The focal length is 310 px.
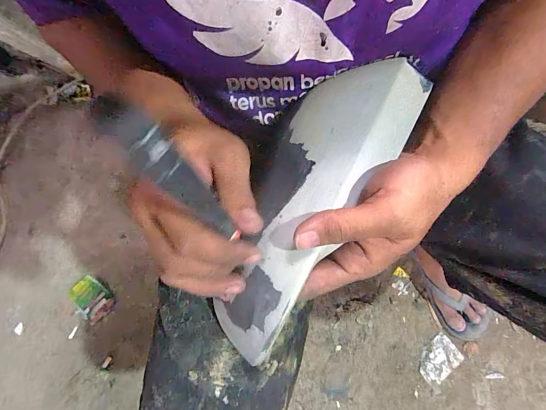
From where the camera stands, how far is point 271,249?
221 millimetres

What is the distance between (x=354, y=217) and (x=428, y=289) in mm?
586

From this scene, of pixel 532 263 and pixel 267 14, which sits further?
pixel 532 263

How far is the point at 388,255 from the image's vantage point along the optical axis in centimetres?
20.8

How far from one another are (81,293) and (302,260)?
2.417 feet

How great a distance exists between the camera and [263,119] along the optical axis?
321 millimetres

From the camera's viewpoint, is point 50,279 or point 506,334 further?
point 50,279

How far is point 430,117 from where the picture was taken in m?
0.248

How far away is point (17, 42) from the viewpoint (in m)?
0.844

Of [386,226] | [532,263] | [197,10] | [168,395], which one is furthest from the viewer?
[532,263]

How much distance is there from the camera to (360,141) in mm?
227

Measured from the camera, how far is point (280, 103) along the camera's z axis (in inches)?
11.98

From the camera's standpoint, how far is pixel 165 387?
0.842 feet

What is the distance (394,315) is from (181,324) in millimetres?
537

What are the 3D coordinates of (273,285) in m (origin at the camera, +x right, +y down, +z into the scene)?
(0.002, 0.055, 0.214)

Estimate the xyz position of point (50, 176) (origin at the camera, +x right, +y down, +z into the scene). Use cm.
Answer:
(-54.4, -7.0, 84.0)

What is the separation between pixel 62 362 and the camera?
735 millimetres

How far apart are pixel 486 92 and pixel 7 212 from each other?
1.029 meters

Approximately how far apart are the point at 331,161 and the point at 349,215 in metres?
0.053

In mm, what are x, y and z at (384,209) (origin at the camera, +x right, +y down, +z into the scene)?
(71, 2, 189)

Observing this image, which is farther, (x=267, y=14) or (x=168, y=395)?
(x=168, y=395)

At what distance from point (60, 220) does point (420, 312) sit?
87.2 centimetres

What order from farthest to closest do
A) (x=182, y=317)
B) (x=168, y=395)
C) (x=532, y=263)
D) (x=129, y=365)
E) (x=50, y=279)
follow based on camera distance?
(x=50, y=279), (x=129, y=365), (x=532, y=263), (x=182, y=317), (x=168, y=395)
